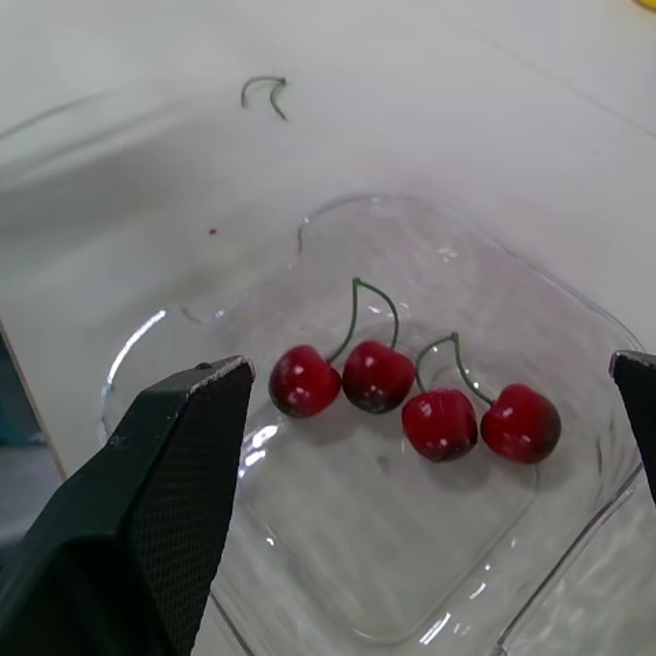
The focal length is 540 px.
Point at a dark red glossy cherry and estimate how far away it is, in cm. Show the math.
Position in the image: (520, 427)
Edges: (492, 405), (554, 447)
Size in pixels = √((554 − 492)² + (447 − 405)²) = 75 px
True size ≈ 2.9 cm
Depth = focal length × true size ÷ size in pixels = 540 × 2.9 ÷ 75 = 20.9 cm
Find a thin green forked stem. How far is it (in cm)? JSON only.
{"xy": [356, 280], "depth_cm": 28.7}
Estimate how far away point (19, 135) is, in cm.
37.7
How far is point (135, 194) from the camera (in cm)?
33.7
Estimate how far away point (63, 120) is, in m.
0.384
